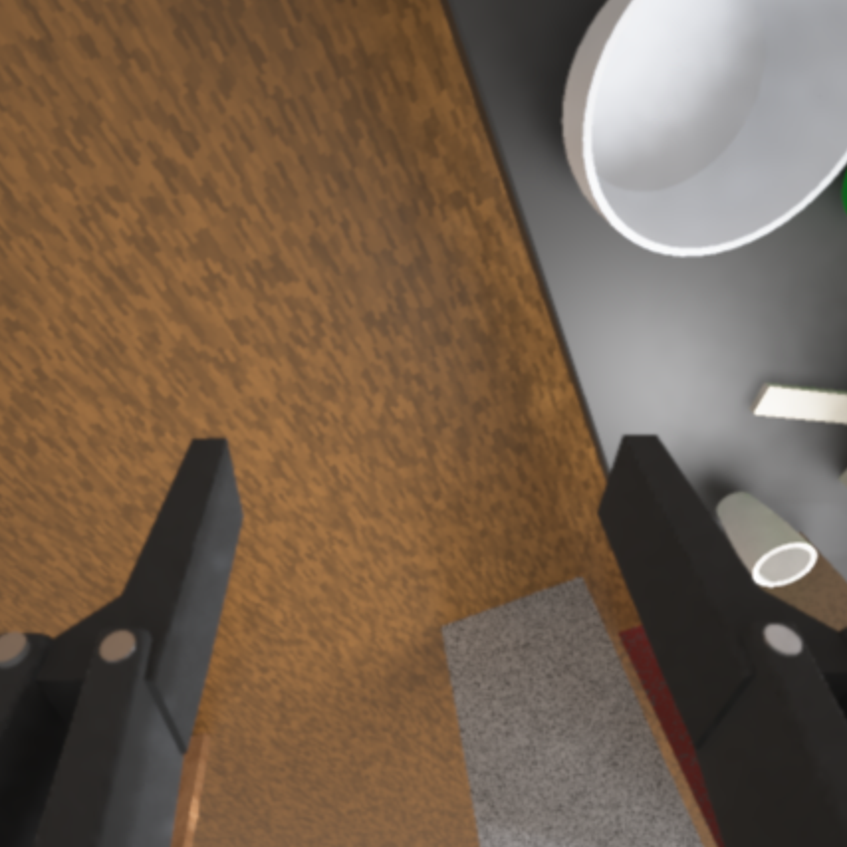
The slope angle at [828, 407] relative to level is 0 degrees.
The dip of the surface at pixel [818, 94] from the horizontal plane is 80 degrees.
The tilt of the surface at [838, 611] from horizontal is 90 degrees.
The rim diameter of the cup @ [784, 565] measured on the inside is 40 mm.
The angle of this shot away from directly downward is 35 degrees.
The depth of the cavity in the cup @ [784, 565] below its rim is 66 mm.
